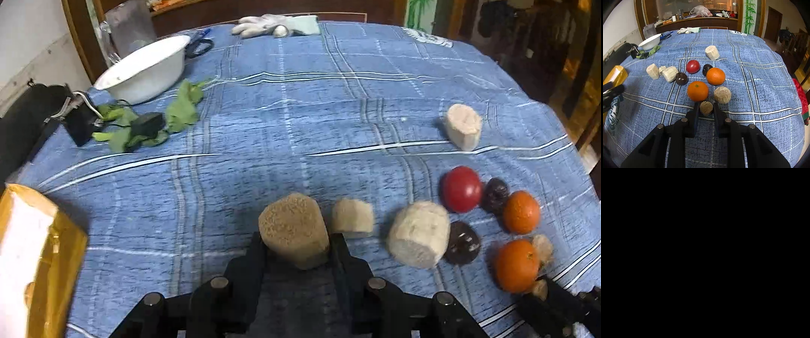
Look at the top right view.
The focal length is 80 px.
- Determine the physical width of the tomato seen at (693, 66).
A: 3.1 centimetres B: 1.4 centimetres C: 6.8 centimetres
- A
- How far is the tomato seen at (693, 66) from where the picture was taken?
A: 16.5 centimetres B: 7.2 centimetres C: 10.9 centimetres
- A
